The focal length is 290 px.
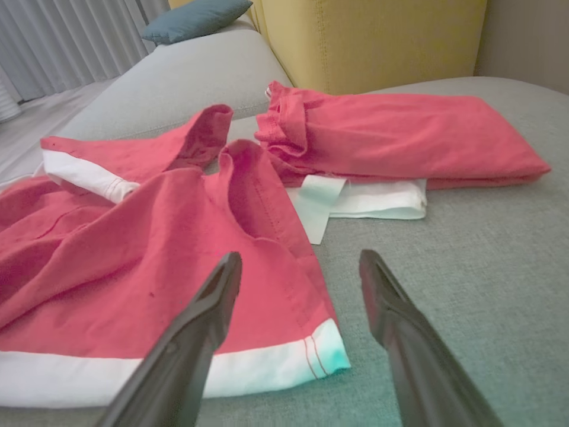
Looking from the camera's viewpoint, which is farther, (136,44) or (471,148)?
(136,44)

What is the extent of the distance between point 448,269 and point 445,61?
506 mm

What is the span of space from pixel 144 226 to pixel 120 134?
480 millimetres

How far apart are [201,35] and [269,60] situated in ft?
2.861

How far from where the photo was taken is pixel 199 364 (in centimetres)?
7.0

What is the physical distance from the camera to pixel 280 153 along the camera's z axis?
0.220 metres

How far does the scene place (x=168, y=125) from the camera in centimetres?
58.4

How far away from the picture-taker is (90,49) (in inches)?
128.84

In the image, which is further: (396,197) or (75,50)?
(75,50)

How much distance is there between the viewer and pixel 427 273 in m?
0.157

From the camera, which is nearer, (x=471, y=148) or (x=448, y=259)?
(x=448, y=259)

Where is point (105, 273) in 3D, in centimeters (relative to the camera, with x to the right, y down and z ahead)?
(-11.4, 3.8, 18.6)

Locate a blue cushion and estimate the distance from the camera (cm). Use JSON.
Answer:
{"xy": [194, 18], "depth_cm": 148.2}

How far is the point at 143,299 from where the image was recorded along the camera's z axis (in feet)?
0.528

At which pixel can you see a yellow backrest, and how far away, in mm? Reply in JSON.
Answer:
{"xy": [367, 35], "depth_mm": 482}

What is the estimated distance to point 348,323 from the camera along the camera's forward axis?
0.145 metres

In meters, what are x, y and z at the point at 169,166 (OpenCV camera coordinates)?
(-0.092, -0.037, 0.241)

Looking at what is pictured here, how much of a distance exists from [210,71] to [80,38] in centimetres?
346.4

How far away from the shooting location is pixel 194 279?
176mm
